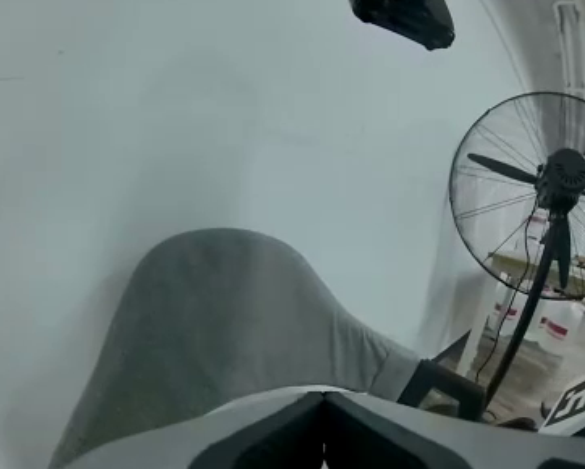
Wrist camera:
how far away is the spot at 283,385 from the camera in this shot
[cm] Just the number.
38.0
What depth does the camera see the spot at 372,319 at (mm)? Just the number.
723
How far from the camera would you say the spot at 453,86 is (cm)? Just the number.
78.5
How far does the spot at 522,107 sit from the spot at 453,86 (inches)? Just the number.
11.5
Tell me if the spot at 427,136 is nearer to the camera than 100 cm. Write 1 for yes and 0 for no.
1
